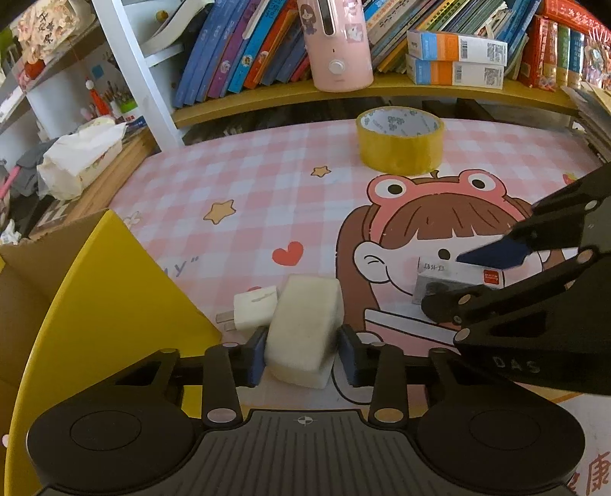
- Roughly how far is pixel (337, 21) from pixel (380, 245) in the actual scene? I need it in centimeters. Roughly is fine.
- I get 28 cm.
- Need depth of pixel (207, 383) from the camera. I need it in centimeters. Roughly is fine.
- The depth is 7 cm.
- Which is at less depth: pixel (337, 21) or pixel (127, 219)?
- Pixel (337, 21).
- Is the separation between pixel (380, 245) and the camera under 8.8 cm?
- no
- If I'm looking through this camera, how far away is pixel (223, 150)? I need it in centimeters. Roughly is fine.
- Depth: 36 cm.
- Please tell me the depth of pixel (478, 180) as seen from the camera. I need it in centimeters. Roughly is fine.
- Maybe 23 cm.
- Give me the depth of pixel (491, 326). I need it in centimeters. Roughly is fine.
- The camera is 8 cm from pixel (491, 326).
